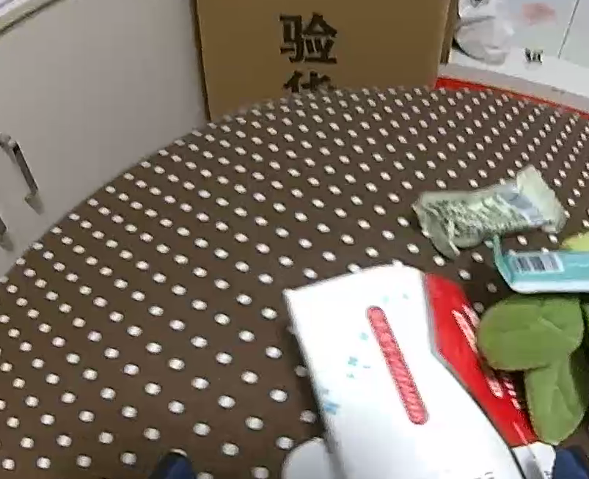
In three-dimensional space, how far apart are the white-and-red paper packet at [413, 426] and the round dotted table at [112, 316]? 0.124 m
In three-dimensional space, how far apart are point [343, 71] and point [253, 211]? 0.691 m
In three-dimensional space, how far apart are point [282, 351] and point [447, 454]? 0.070 m
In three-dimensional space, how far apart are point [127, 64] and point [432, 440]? 0.752 m
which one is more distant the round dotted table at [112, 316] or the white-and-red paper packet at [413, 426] the round dotted table
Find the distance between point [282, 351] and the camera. 0.153 m
